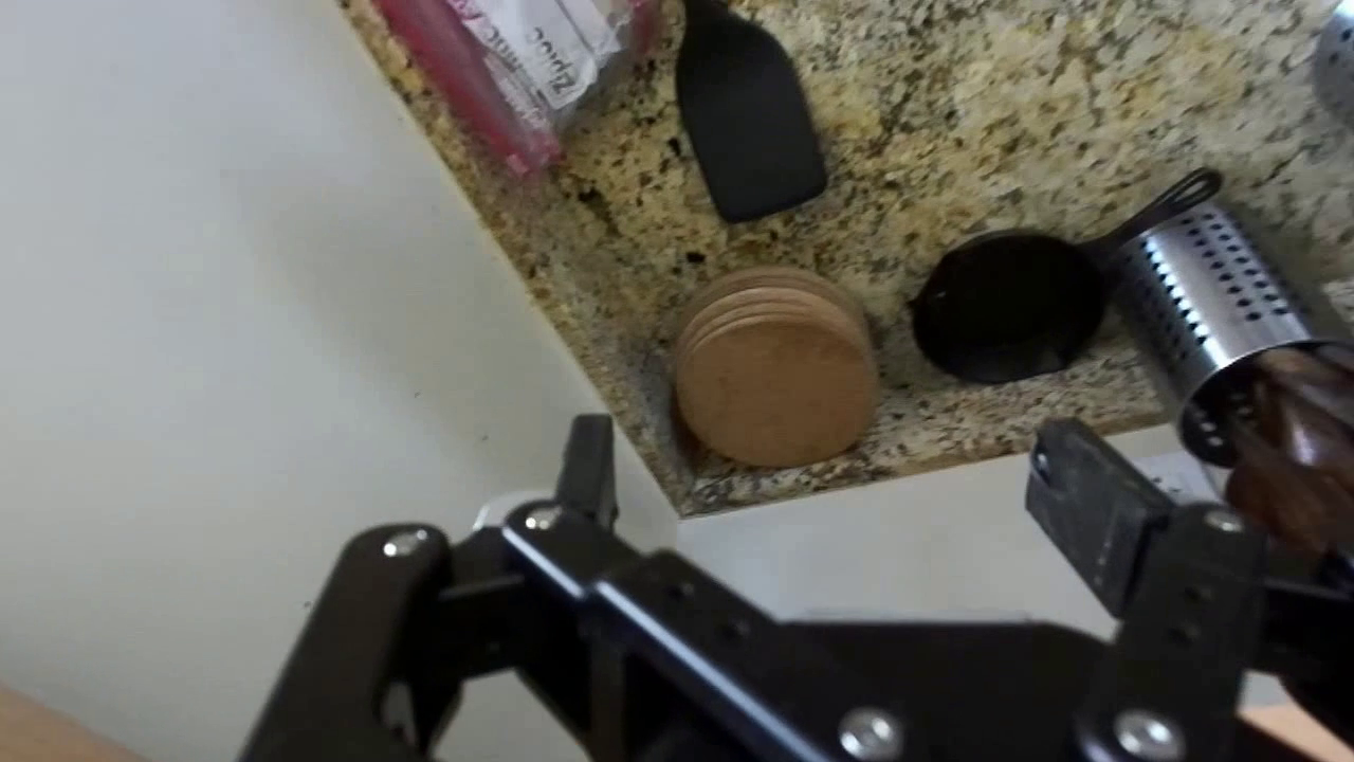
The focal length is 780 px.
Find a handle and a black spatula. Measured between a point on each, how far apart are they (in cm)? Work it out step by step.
Handle: at (1196, 188), depth ≈ 59.3 cm
Black spatula: at (740, 93), depth ≈ 58.4 cm
Offset across the image ≈ 35.5 cm
Depth offset = 59.3 - 58.4 = 0.9 cm
Straight-line distance = sqrt(offset across the image^2 + depth offset^2) = sqrt(35.5^2 + 0.9^2) = 35.5 cm
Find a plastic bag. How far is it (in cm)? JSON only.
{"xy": [514, 56], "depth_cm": 51.1}
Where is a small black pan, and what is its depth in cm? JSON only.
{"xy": [1008, 305], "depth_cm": 66.4}
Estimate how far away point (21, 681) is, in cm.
26.4
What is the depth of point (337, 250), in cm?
43.8
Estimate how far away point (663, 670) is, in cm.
8.5
